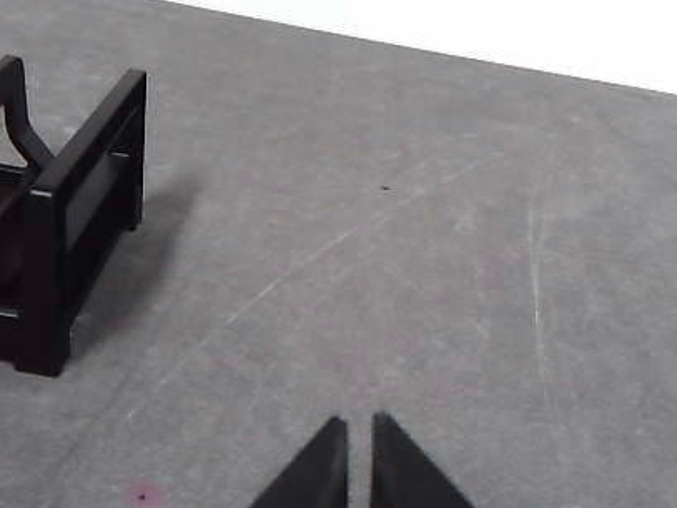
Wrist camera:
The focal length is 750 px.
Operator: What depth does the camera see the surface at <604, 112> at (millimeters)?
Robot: The camera is 657mm from the surface at <604, 112>.
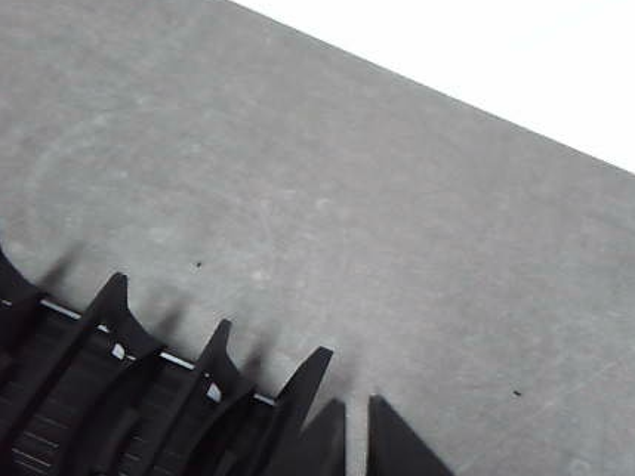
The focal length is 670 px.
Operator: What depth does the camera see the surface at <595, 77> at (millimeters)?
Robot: The camera is 571mm from the surface at <595, 77>.
